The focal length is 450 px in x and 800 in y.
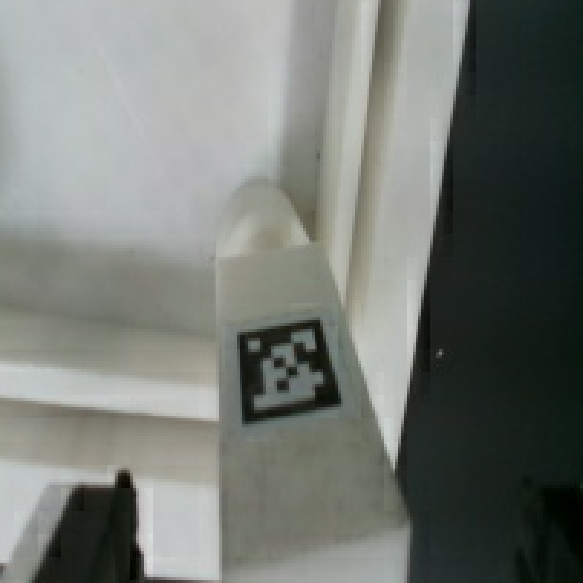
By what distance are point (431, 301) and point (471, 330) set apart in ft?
0.07

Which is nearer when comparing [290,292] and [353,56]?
[290,292]

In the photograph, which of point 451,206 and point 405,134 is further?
point 451,206

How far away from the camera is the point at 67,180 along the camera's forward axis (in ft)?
0.50

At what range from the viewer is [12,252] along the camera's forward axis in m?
0.15

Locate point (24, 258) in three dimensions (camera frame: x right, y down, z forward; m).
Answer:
(-0.089, -0.006, 0.154)

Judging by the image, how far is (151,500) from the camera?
0.491ft

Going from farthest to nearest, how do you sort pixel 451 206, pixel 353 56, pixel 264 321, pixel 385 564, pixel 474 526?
pixel 474 526
pixel 451 206
pixel 353 56
pixel 264 321
pixel 385 564

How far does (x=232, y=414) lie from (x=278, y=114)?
0.281 feet

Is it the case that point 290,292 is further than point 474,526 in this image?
No

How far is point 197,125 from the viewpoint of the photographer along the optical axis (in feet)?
0.52

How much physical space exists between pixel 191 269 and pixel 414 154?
0.263ft

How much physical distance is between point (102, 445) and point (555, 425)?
0.639ft

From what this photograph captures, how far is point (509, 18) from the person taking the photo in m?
0.17

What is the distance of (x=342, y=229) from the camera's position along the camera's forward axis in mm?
148

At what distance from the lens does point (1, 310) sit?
6.02 inches

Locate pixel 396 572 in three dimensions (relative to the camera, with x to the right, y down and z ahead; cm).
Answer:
(1.8, 2.7, 7.8)

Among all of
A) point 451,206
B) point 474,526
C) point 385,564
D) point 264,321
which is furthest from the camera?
point 474,526

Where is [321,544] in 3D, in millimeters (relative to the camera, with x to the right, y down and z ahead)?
(5, 23, 75)

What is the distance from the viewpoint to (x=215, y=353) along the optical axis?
0.16 metres

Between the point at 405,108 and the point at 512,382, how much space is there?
0.345 feet

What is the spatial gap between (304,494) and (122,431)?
9.2 cm

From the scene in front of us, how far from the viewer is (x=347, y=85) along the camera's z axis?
0.463 ft
